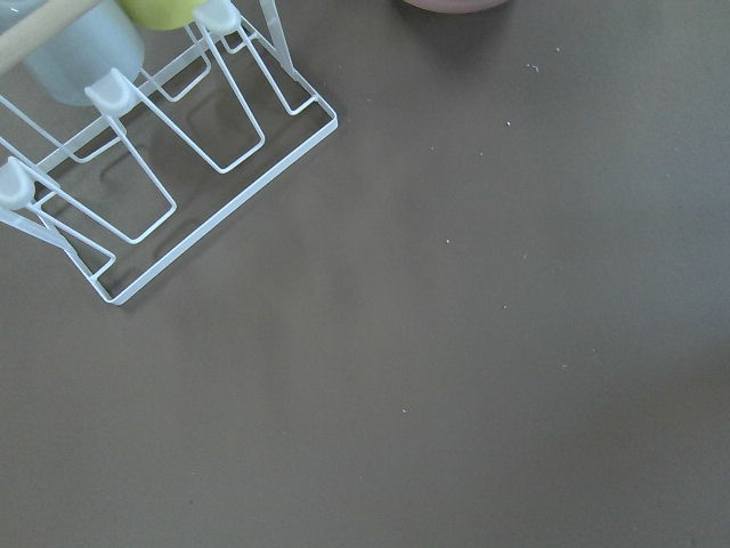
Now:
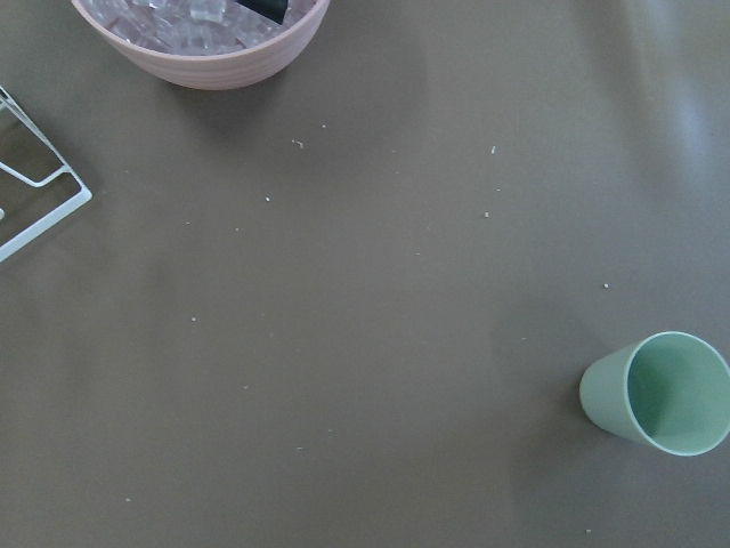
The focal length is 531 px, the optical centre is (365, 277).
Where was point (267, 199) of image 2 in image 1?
[507, 123]
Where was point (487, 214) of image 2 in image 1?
out of view
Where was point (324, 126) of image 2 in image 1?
[558, 49]
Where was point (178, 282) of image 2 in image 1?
[428, 206]
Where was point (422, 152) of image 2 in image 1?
[660, 73]
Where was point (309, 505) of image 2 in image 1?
[573, 419]
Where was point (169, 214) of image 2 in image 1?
[413, 140]
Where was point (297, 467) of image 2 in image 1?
[558, 383]
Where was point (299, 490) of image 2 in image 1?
[561, 405]
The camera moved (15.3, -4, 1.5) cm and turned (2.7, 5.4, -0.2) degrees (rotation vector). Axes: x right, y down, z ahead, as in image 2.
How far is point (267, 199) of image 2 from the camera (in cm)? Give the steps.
Same point in image 1: (507, 123)
Lens distortion: small
Corrected for the turn = (507, 123) rotated by (-2.7, -5.4, 0.2) degrees = (454, 153)
Disparity in x = 454 - 267 = 187 px
Pixels from centre = 454 - 365 = 89 px
Depth = (focal length * move right - pixels from centre * move ahead) / disparity = (531 * 15.3 - 89 * 1.5) / 187 = (8124.3 - 133.5) / 187 = 7990.8 / 187 = 42.7 cm
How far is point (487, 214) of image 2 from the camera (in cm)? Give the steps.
Same point in image 1: out of view, so can't triangulate
Depth: about 44.0 cm
